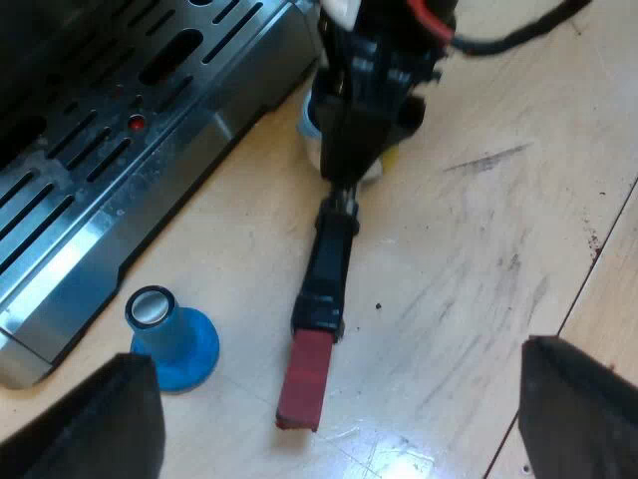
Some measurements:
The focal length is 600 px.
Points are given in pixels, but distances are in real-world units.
Point <64, 65> lies at a distance from point <511, 411> of about 35.2 centimeters.
Point <208, 205> and point <439, 357> sit about 18.3 centimeters from each other.
From the look of it, point <383, 314> is 37.7 centimeters from the camera.
The distance from the camera to point <445, 244> comes out to 40.1 centimeters.
Taking depth into account, point <340, 299> and point <383, 314> are 6.8 centimeters apart.
Point <64, 65> is at a depth of 39.5 centimeters.
